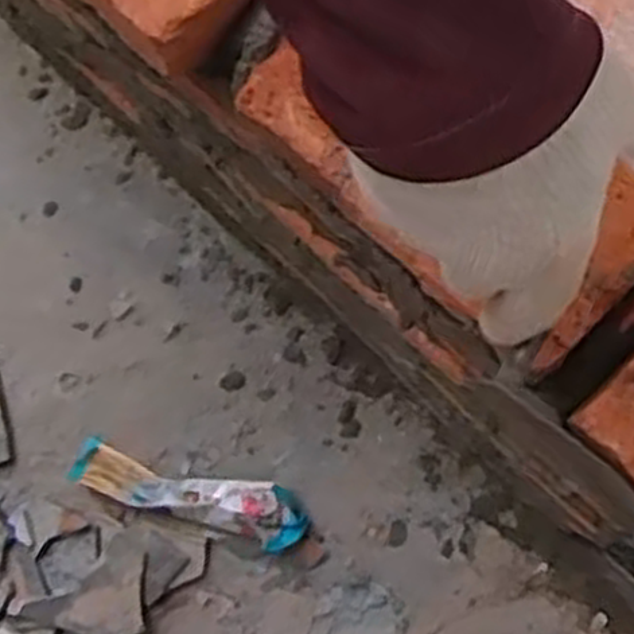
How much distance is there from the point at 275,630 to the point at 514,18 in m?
0.856

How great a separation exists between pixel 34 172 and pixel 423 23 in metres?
0.932

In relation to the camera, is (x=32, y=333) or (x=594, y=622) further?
(x=32, y=333)

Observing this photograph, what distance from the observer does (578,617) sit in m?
1.010

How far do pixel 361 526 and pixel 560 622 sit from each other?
0.215 m

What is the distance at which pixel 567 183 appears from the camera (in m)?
0.321

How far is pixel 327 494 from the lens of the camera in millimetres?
1064

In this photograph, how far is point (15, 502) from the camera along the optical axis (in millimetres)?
1087

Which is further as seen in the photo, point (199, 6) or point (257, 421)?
point (257, 421)

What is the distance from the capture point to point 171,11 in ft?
1.603

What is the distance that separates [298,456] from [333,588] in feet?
0.436

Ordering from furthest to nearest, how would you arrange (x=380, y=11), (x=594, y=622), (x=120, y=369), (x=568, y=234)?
(x=120, y=369) → (x=594, y=622) → (x=568, y=234) → (x=380, y=11)

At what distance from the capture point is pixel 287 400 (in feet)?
3.547

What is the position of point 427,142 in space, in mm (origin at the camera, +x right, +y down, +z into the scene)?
(32, -50, 296)

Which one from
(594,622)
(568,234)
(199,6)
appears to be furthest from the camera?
(594,622)

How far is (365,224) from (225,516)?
626 millimetres

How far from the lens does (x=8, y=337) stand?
1122 millimetres

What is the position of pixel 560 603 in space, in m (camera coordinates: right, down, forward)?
(0.238, 0.280, 1.017)

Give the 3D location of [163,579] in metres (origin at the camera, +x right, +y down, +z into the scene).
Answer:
(-0.145, 0.252, 1.049)

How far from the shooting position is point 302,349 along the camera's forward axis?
1088 millimetres

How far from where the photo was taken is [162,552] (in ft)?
3.453

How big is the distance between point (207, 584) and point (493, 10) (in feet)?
2.849

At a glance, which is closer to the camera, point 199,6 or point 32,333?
point 199,6
